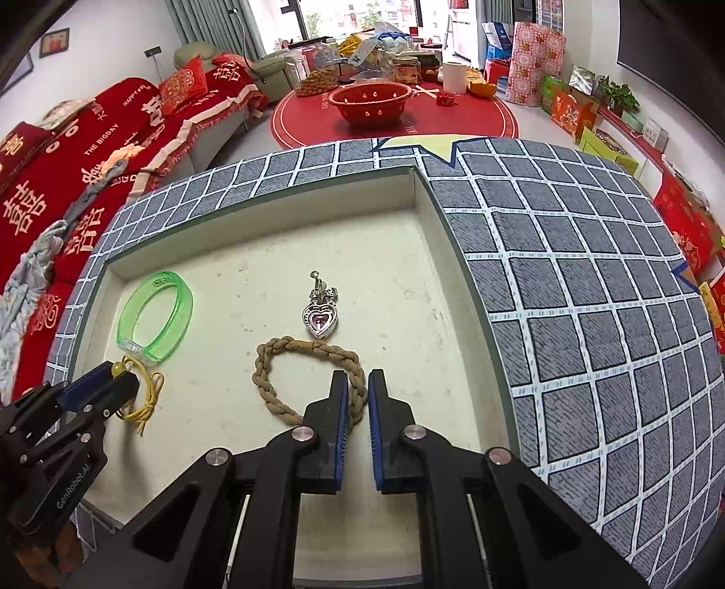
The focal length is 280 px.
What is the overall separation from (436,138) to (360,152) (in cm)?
8.1

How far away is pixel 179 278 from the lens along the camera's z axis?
171mm

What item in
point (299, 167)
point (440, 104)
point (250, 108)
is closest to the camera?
point (299, 167)

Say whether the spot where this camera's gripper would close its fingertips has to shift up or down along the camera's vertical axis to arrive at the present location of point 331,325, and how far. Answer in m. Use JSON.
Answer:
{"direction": "up", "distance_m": 0.028}

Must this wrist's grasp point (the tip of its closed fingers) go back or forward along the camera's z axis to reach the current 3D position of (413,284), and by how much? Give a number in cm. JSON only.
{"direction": "forward", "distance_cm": 2.6}

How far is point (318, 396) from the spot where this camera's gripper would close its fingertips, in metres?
0.020

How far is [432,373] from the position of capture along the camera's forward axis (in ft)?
0.422

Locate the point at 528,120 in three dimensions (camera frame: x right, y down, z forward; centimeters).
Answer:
(118.4, -129.0, 129.5)

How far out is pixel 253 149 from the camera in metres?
1.472

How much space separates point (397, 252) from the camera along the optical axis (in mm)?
168

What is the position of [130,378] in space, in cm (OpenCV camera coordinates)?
(-15.2, 4.7, 14.0)

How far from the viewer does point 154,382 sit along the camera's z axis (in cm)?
14.6

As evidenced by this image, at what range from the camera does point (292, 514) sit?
0.157 feet

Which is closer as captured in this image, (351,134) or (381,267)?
(381,267)

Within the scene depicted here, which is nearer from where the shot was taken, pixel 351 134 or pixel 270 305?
pixel 270 305

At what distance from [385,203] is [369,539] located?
194mm

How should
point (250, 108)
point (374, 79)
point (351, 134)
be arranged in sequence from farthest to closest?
1. point (250, 108)
2. point (374, 79)
3. point (351, 134)

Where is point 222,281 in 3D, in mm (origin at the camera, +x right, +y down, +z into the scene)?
(-93, -20, 179)

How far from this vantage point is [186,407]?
0.136m

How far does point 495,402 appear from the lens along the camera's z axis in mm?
96

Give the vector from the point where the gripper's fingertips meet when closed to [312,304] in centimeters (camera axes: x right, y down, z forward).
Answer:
(-2.4, -3.9, 2.1)

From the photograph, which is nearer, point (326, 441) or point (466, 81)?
point (326, 441)

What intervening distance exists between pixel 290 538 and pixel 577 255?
218mm

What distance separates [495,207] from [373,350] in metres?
0.142

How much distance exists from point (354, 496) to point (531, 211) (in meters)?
0.220

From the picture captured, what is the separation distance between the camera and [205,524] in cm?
3.9

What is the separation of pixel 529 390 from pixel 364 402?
84mm
